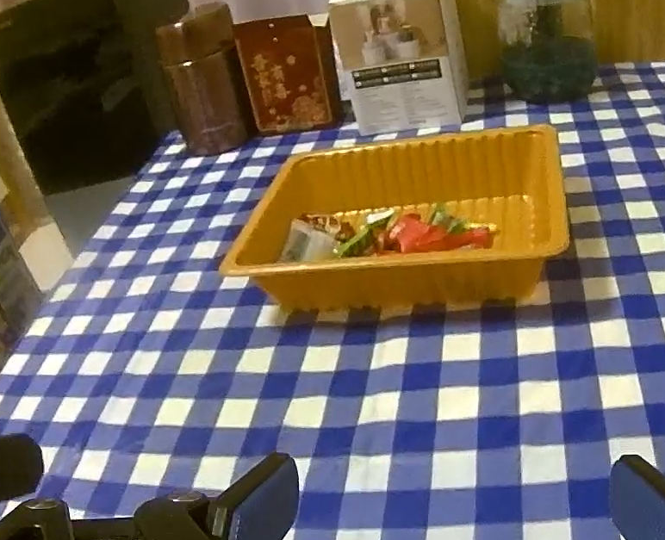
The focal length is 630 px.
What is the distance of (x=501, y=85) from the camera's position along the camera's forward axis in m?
0.86

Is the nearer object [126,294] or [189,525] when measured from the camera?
[189,525]

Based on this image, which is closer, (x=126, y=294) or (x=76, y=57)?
(x=126, y=294)

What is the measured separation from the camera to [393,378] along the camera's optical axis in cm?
46.2

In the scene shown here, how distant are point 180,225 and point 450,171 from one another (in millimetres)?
319

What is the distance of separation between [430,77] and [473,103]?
97 millimetres

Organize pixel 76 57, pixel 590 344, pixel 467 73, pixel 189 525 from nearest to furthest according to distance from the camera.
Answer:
pixel 189 525 → pixel 590 344 → pixel 467 73 → pixel 76 57

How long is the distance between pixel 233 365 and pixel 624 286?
12.63 inches

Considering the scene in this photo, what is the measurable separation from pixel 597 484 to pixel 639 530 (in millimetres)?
270

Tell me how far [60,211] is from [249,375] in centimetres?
91.0

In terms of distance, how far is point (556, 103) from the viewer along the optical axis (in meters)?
0.77

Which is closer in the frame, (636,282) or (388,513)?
(388,513)

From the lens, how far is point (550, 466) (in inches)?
14.14

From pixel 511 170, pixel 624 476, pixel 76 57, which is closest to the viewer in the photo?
pixel 624 476

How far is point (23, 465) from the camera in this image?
0.588 feet

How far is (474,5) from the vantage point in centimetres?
82.8

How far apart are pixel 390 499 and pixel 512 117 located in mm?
545

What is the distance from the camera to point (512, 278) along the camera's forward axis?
0.47 meters

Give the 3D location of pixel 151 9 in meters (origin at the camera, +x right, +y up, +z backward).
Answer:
(-0.344, 0.470, -1.077)

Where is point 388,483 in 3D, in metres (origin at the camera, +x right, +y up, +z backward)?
(0.032, -0.132, -0.385)

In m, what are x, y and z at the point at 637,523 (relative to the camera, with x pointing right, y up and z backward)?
(0.053, -0.046, -0.100)

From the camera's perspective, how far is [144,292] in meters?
0.64

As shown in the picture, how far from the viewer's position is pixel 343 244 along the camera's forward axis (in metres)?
0.62
